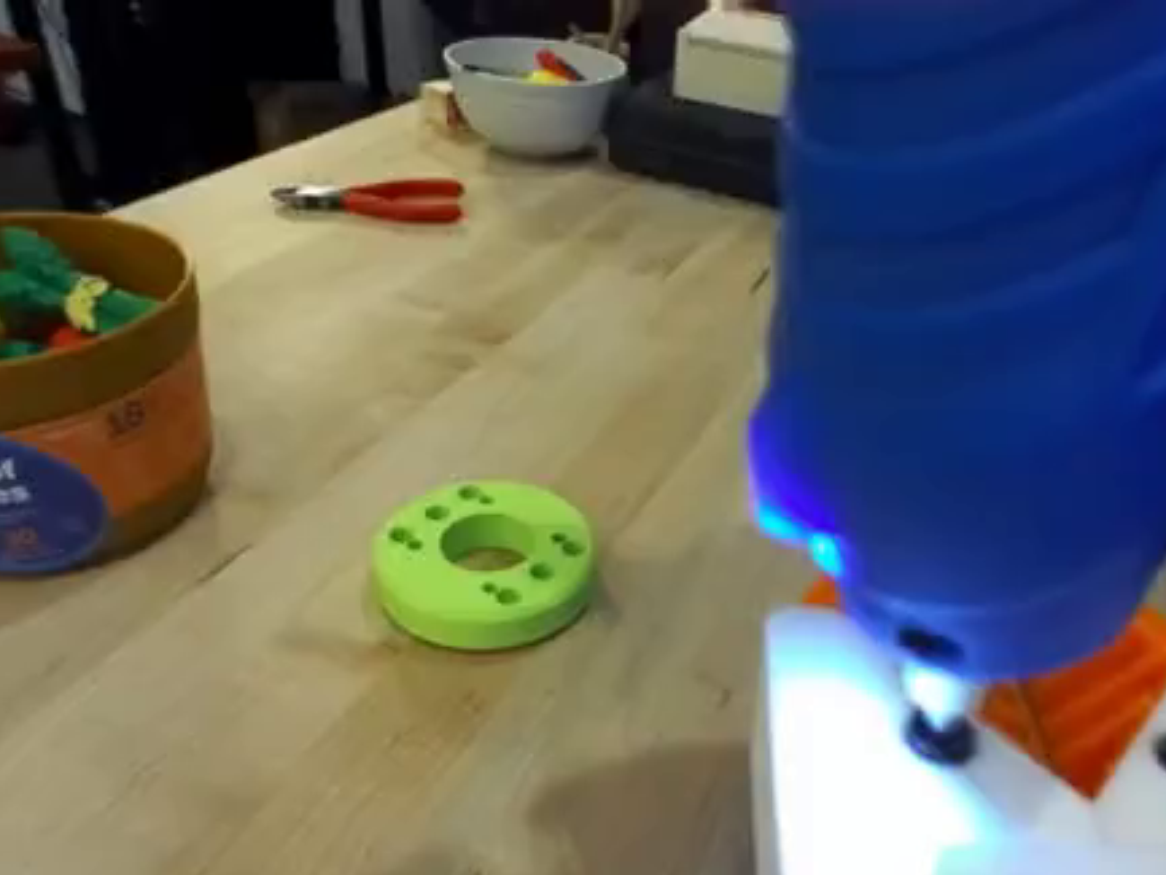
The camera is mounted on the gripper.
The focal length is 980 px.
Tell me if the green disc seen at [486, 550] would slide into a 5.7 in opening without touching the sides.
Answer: yes
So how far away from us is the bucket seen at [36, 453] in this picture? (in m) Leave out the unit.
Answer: 0.346
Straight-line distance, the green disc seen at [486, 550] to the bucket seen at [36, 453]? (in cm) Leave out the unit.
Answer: 16.3
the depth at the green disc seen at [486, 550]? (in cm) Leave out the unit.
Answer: 41.7
